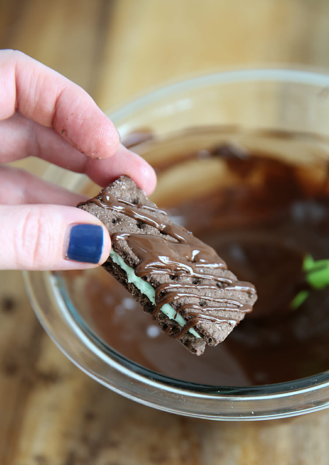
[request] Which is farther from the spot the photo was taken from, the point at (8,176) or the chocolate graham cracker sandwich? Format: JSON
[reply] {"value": "point at (8,176)"}
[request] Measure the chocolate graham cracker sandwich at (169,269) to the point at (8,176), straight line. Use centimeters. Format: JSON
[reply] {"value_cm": 7.4}
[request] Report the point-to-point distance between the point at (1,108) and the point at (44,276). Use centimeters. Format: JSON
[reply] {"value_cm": 5.6}
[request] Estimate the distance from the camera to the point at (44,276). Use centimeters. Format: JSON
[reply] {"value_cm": 21.2}
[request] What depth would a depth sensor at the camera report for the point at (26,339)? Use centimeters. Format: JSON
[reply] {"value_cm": 24.1}
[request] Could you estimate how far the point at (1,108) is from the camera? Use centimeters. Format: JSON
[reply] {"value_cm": 20.1}
